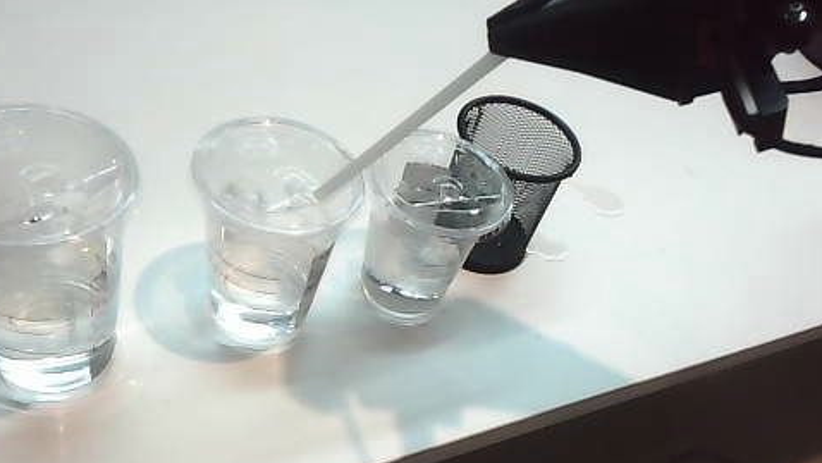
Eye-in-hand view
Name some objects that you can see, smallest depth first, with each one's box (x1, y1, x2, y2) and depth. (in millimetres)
1. clear plastic cup: [191, 117, 363, 349], 421 mm
2. clear plastic cup: [361, 131, 512, 325], 481 mm
3. black mesh pen holder: [457, 95, 581, 274], 581 mm

